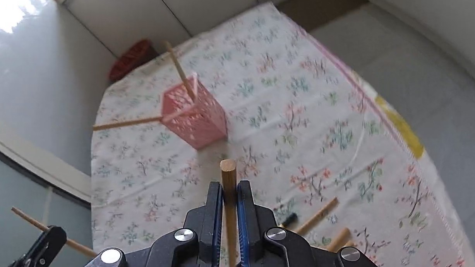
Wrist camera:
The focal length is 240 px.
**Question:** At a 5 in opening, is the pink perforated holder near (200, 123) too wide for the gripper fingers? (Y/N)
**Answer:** N

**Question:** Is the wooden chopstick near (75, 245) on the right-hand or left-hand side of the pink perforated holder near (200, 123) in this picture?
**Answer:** left

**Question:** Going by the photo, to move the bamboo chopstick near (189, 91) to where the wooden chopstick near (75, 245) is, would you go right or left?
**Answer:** left

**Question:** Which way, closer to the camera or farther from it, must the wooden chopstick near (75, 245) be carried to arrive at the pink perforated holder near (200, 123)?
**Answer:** farther

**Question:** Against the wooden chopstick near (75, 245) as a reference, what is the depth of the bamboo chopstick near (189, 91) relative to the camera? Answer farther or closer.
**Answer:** farther

